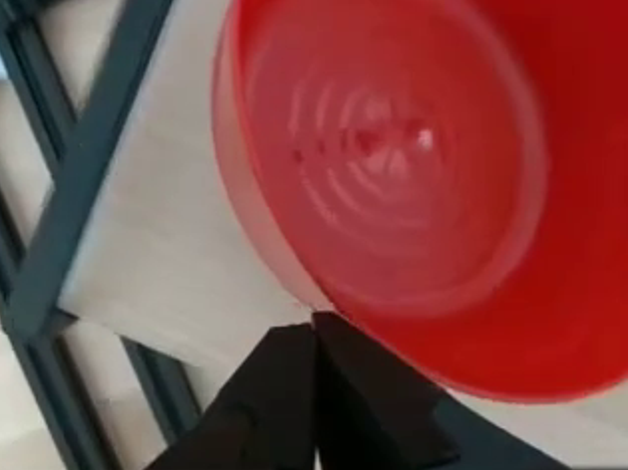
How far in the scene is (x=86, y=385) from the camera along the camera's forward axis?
0.333 m

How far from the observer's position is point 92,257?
0.189 m

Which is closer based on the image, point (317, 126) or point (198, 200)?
point (317, 126)

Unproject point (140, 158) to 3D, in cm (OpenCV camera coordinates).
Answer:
(-5.2, -2.3, 18.7)

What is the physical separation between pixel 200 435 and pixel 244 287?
129 millimetres

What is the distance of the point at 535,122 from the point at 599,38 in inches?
1.00

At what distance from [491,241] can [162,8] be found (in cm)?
10.2

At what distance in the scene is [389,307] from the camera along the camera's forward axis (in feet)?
0.529

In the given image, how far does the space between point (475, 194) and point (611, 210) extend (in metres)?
0.031

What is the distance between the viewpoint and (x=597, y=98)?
0.539 feet

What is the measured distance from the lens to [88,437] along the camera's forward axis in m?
0.325

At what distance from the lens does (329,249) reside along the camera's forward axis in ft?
0.532

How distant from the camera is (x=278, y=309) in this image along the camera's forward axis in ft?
0.638

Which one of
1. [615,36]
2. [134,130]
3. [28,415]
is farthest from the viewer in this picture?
[28,415]

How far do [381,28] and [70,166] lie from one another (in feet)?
0.278

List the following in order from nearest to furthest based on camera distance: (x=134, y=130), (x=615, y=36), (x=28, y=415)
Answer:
(x=615, y=36), (x=134, y=130), (x=28, y=415)

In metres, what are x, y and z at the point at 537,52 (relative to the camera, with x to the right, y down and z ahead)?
(0.055, -0.046, 0.167)

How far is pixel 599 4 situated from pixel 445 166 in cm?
5.0

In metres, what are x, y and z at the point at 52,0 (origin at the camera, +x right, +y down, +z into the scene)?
(-0.133, -0.120, 0.313)

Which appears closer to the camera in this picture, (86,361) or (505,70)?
(505,70)

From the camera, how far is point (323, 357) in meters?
0.089

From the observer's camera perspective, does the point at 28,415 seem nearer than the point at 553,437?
No

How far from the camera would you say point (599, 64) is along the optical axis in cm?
16.1
